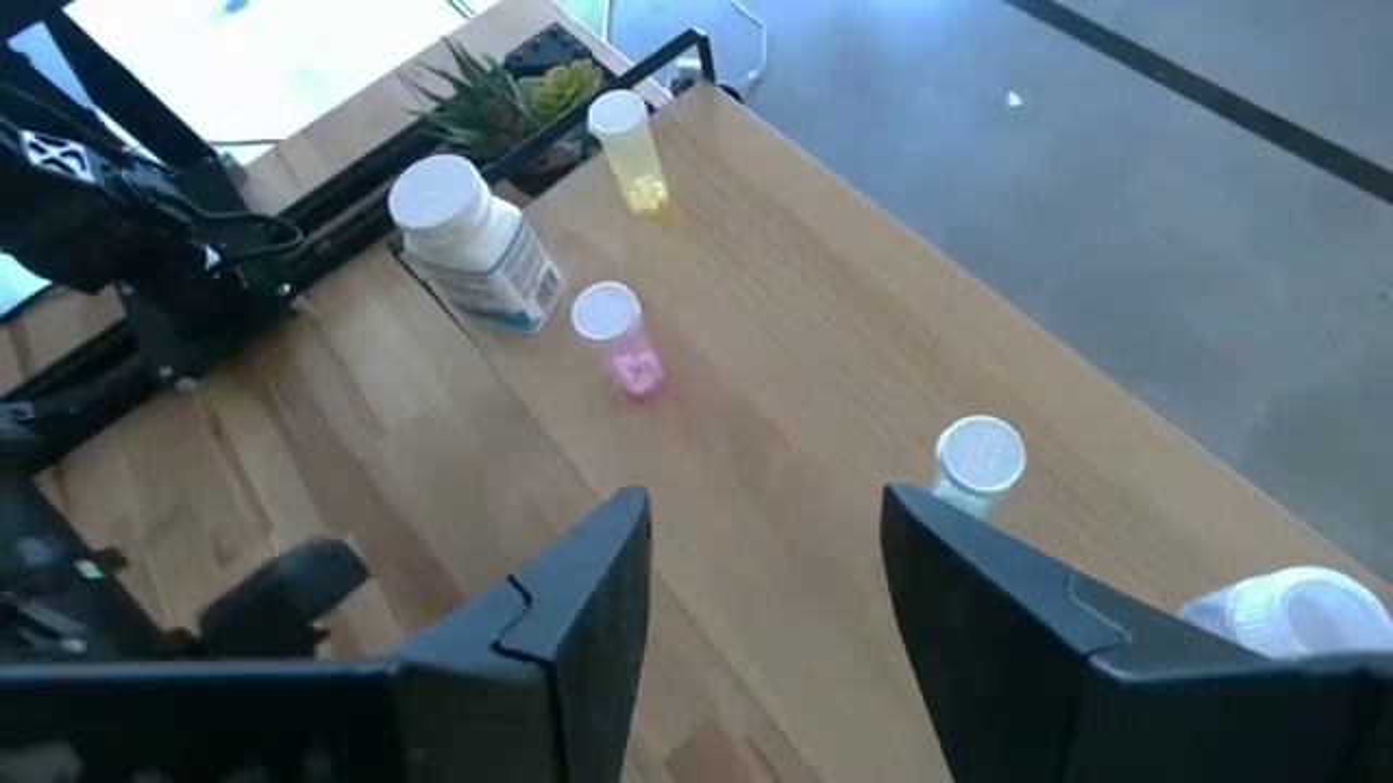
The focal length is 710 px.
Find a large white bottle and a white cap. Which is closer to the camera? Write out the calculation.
Large white bottle: at (475, 253), depth ≈ 29.6 cm
White cap: at (980, 453), depth ≈ 22.9 cm
Depths: 22.9 < 29.6
Closer: white cap
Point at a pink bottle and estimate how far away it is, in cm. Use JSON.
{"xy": [606, 312], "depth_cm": 27.5}
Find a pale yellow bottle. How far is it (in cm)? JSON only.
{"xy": [621, 131], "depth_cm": 32.2}
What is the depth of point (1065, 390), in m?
0.296
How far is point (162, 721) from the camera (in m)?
0.035
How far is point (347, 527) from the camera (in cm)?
48.3
